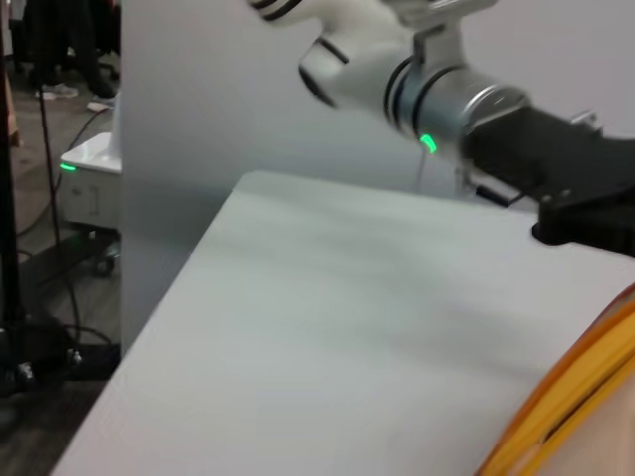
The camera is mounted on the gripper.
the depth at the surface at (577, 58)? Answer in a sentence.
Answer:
The surface at (577, 58) lies at roughly 69.2 centimeters from the camera.
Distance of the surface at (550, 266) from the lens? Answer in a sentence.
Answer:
The surface at (550, 266) lies at roughly 62.5 centimeters from the camera.
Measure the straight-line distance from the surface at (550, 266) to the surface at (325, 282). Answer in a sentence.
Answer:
The straight-line distance between the surface at (550, 266) and the surface at (325, 282) is 25.4 centimeters.
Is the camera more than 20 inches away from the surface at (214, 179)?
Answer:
Yes
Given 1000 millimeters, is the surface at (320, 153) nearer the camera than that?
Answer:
Yes
